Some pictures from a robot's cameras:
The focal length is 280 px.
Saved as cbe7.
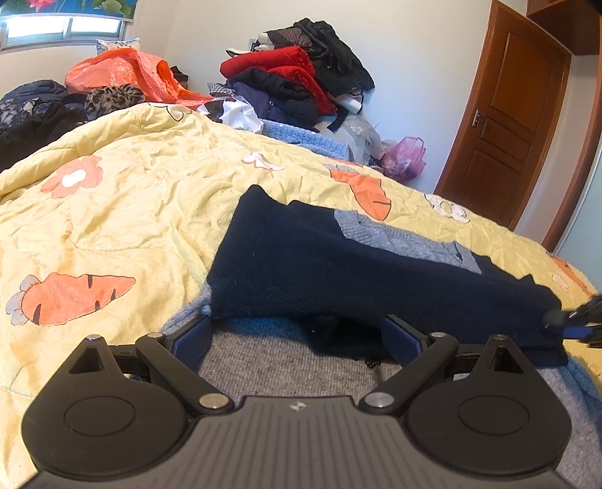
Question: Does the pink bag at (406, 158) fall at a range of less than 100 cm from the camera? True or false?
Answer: false

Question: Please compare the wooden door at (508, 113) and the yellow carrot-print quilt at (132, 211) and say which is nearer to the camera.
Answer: the yellow carrot-print quilt

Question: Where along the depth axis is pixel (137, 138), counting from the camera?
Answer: 35 cm

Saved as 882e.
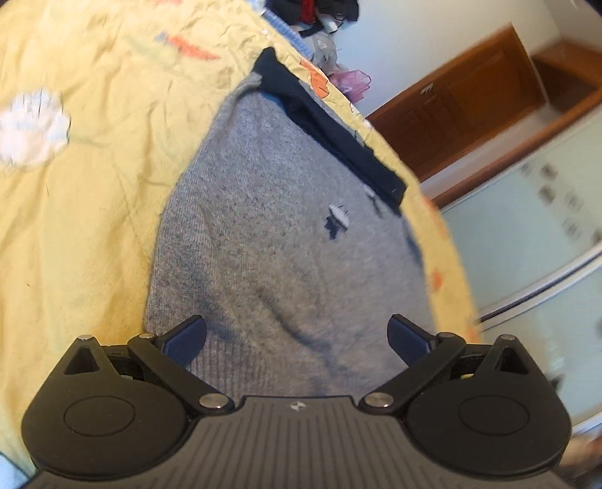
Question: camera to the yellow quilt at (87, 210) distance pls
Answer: 12 cm

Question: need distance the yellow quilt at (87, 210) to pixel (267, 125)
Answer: 23 cm

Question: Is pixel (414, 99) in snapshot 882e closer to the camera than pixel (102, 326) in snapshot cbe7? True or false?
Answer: false

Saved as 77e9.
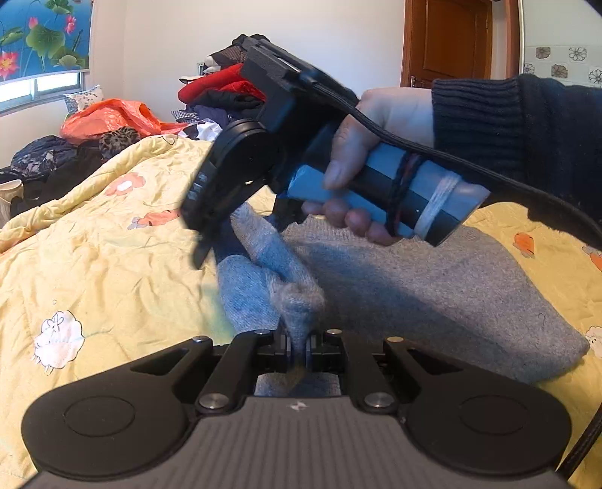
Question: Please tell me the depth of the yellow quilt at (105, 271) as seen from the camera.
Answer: 25 cm

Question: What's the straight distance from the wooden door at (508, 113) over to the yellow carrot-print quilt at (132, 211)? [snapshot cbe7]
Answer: 257 cm

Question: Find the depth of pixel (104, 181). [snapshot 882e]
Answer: 13 cm

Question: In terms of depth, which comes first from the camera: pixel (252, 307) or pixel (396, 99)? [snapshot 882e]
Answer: pixel (252, 307)

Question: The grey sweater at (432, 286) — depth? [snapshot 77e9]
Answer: 26 cm

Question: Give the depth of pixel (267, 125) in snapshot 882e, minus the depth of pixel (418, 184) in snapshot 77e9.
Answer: 18 cm

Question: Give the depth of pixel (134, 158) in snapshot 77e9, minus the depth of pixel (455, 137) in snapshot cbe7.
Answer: -131 cm

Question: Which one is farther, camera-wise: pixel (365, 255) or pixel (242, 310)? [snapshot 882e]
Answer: pixel (365, 255)

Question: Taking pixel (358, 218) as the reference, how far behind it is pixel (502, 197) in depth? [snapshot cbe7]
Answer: 163 cm

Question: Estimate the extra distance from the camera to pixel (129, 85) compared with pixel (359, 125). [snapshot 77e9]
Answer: 197 cm

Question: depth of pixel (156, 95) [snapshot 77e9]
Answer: 219 cm

